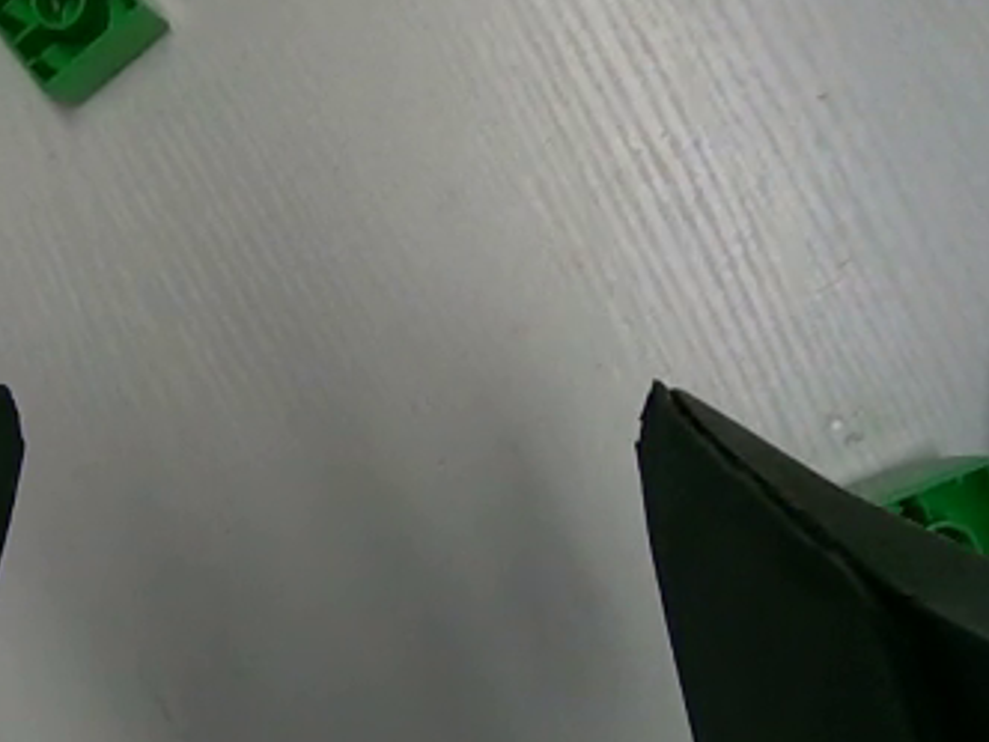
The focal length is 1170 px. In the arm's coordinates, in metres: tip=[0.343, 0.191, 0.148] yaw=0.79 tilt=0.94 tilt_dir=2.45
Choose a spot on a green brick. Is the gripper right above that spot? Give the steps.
Green brick: at (72, 22)
Going straight down, the gripper lands at: (413, 380)
Offset right in the picture ≈ -0.078 m
Offset up in the picture ≈ 0.082 m
Picture right, in the arm's axes = (cos(yaw), sin(yaw)) = (cos(0.79), sin(0.79)) = (0.704, 0.710)
Picture up, in the arm's axes = (-sin(yaw), cos(yaw)) = (-0.710, 0.704)
Move = offset right × picture right + offset up × picture up = -0.078 × (0.704, 0.710) + 0.082 × (-0.710, 0.704) = (-0.113, 0.002) m
Goal = tip + move = (0.343, 0.191) + (-0.113, 0.002) = (0.230, 0.193) m
Length of the move = √((-0.113)² + 0.002²) = 0.113 m
Lined up (within 0.02 m)? 0.113 ≥ 0.02, so no
